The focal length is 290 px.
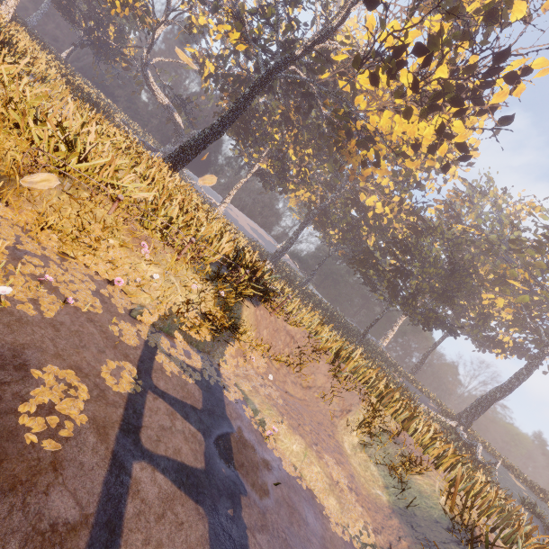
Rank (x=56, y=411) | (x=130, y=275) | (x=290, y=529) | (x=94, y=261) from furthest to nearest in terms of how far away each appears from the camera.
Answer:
(x=130, y=275) > (x=94, y=261) > (x=290, y=529) > (x=56, y=411)

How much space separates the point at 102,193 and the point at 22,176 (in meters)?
1.54

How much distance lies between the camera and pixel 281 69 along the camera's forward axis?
61.4 feet

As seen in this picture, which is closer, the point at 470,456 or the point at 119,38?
the point at 470,456

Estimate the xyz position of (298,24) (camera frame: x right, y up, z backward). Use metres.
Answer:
(1.80, 19.02, -22.34)

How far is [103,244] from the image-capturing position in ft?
21.6

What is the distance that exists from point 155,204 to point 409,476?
11721mm

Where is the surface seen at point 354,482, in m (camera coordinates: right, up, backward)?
(2.02, -5.30, -7.24)

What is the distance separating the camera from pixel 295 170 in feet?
131

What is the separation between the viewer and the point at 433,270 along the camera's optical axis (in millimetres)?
30165

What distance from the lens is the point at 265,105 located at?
123 ft

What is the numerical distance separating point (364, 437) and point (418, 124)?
58.4 feet

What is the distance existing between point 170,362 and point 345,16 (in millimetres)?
24349

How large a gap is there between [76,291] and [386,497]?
9.16m

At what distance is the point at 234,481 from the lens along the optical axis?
4.39 m

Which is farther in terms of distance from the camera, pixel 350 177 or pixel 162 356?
pixel 350 177

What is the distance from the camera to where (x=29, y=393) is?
3.03 metres

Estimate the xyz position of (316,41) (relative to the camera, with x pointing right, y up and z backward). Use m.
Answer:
(2.68, 14.97, -18.86)

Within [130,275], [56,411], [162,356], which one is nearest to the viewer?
[56,411]

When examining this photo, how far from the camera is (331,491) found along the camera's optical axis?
6.28 meters

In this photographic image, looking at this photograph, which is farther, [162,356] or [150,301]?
[150,301]

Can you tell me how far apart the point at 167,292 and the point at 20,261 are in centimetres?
307

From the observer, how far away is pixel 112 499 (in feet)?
9.27
